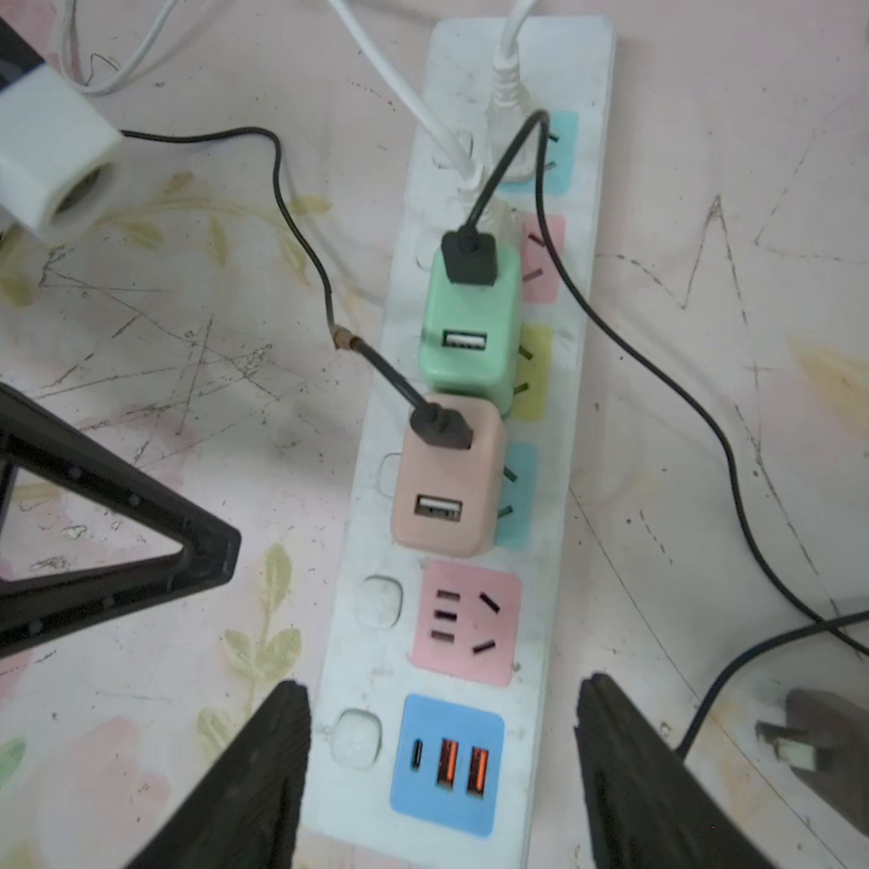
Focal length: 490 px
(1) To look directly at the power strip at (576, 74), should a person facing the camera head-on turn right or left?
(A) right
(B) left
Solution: B
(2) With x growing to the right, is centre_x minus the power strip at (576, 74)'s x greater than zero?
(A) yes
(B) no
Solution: B
